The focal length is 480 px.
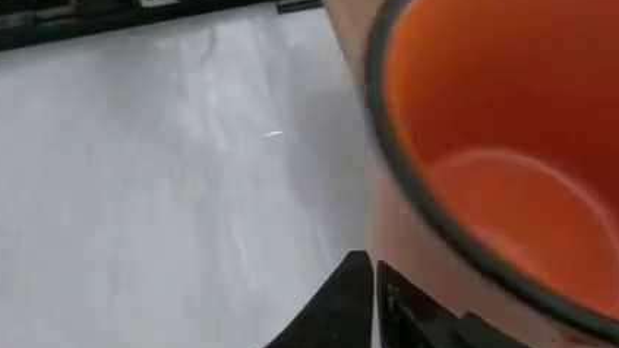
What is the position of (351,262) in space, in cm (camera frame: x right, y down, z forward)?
(0.9, 1.8, 9.8)

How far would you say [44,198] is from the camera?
1.202 feet

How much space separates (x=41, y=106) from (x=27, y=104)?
1.4 centimetres

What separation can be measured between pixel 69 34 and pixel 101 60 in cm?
4.8

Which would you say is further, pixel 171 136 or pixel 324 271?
pixel 171 136

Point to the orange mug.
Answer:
[537, 141]

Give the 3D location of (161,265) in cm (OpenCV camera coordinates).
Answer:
(-10.4, 6.5, 33.4)

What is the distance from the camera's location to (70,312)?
0.317 metres

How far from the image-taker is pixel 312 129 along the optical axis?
15.61 inches

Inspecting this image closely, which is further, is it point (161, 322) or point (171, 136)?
point (171, 136)

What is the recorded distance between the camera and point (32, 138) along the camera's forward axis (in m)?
0.398

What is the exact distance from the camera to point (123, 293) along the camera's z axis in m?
0.323

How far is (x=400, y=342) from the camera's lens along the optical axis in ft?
0.260

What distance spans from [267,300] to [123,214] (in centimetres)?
13.0

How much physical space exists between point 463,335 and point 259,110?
358mm

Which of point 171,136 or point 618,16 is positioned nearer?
point 618,16

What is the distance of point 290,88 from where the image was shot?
0.421m

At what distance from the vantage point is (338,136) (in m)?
0.392
